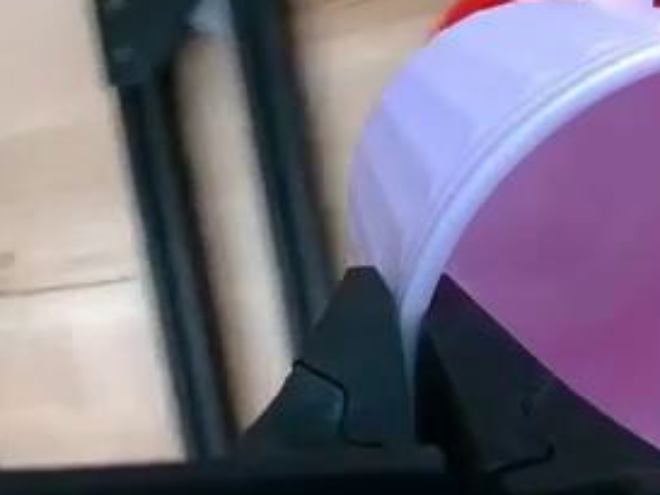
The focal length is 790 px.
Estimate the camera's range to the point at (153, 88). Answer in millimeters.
314mm.
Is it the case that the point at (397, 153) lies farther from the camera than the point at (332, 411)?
Yes.
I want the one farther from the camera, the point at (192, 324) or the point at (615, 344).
The point at (192, 324).
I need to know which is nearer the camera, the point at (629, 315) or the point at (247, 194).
The point at (629, 315).
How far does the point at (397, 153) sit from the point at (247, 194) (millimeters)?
198mm.
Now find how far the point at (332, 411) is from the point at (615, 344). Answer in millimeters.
107mm.
